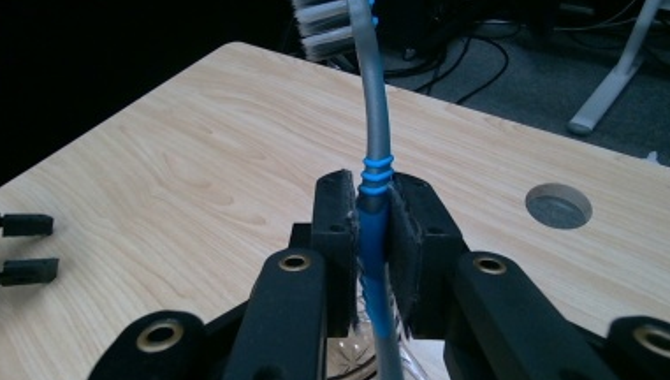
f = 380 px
camera to the spot at pixel x=570, y=14 distance pls
Measure in metres.
About 1.75 meters.
Please compute the straight-line distance between the spot at pixel x=335, y=210 and the spot at pixel x=375, y=263. Measure in metres.
About 0.02 meters, straight-line.
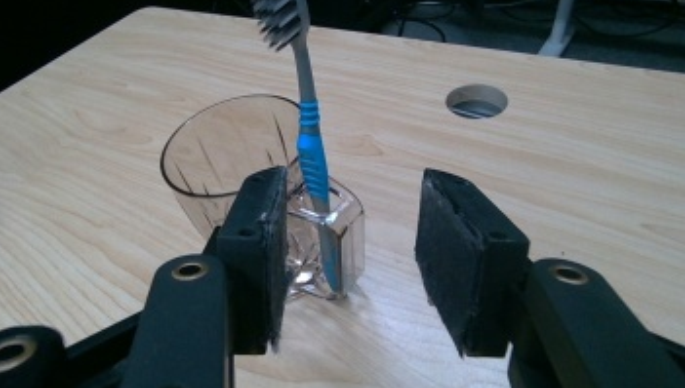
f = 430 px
camera to the spot at pixel x=418, y=328 distance pls
Measure in metres.
About 0.24 meters.
Please compute the straight-line distance between the spot at pixel x=475, y=51 and the spot at pixel x=643, y=34. Measure in metres.
About 1.55 meters, straight-line.
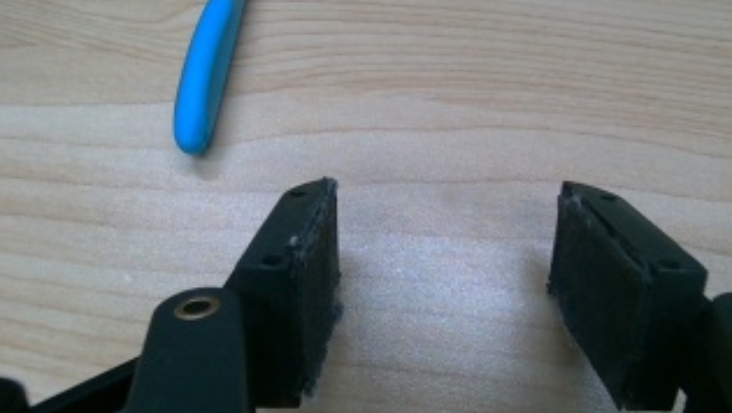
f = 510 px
camera to the spot at pixel x=317, y=323 distance pls
Measure in metres.
About 0.08 meters.
Please compute the straight-line distance between the spot at pixel x=182, y=22 and the spot at pixel x=33, y=142. Measure in metres.
About 0.05 meters, straight-line.
